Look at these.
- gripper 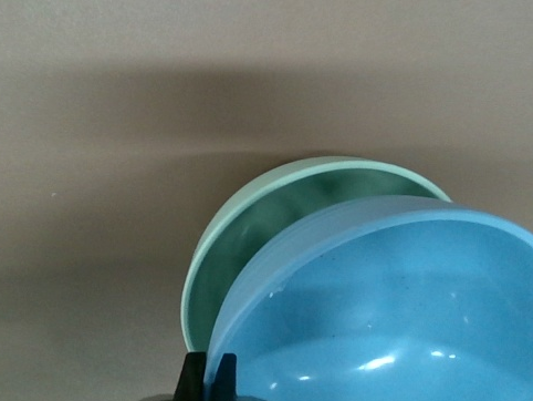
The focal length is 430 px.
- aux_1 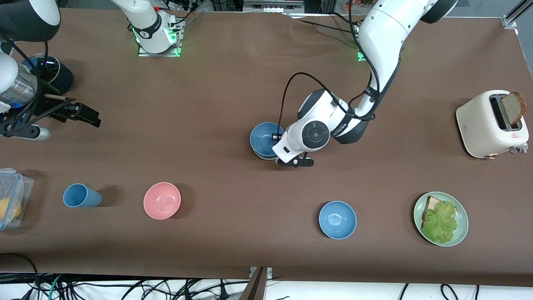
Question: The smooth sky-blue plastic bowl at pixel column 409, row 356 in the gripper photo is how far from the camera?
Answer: Approx. 192 mm.

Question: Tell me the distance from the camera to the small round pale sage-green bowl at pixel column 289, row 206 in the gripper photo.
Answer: Approx. 220 mm.

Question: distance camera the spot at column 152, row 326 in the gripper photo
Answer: Approx. 244 mm.

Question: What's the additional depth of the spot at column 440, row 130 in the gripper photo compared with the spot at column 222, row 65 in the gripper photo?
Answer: Approx. 39 mm.

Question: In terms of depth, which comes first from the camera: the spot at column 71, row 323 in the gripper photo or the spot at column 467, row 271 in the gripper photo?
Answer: The spot at column 467, row 271 in the gripper photo.

